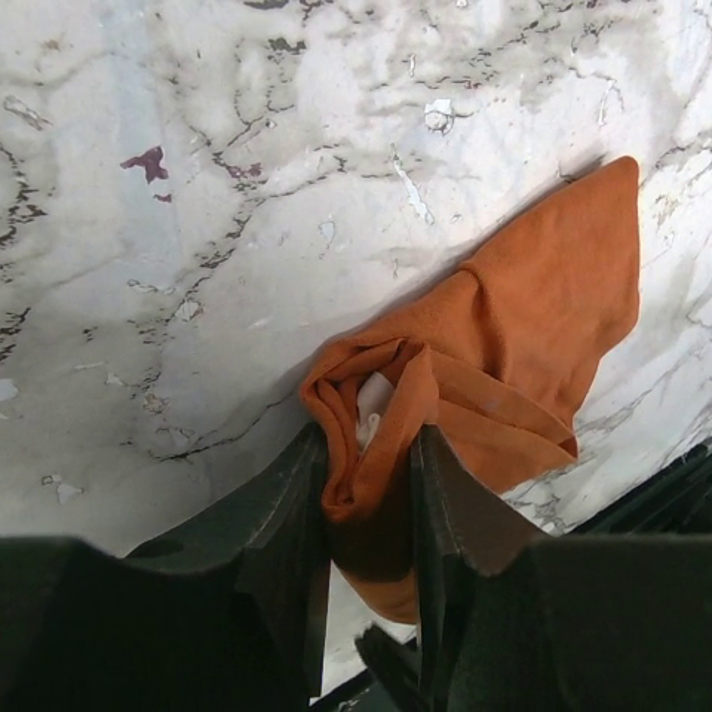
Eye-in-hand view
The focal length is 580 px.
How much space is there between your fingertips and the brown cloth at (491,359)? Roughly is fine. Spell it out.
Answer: Four centimetres
